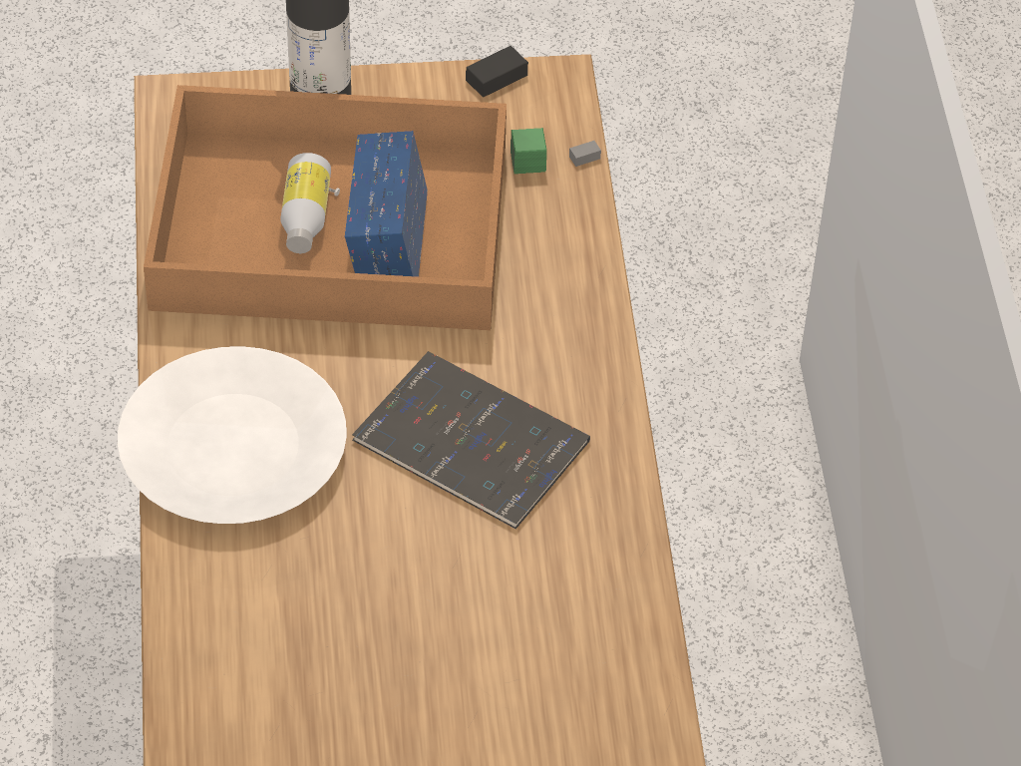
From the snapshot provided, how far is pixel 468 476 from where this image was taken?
3.203 metres

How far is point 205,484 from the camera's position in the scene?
10.482 feet

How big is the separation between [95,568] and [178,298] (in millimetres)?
689

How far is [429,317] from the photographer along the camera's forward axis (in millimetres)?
3345

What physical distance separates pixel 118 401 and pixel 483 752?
1.287 meters

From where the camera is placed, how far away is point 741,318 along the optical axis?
4230 mm

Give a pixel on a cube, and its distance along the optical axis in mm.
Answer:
(528, 151), 3492 mm

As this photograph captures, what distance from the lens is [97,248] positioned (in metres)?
4.289

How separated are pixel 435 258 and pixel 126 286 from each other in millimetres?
947

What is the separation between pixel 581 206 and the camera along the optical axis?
3.487 m

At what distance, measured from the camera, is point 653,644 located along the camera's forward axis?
3.075m

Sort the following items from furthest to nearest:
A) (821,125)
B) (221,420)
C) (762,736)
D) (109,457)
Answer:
(821,125), (109,457), (762,736), (221,420)

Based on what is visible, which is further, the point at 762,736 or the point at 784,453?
the point at 784,453

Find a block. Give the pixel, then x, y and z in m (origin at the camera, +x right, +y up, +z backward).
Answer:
(584, 153), at (0.091, 0.281, -3.525)

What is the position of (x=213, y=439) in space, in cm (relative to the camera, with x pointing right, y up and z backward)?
(-33.3, -6.3, -323.6)

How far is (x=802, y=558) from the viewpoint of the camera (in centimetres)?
395.1

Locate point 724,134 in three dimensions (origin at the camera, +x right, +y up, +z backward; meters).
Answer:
(0.332, 0.386, -4.476)

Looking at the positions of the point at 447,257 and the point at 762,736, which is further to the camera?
the point at 762,736

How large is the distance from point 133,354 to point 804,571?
101.4 centimetres
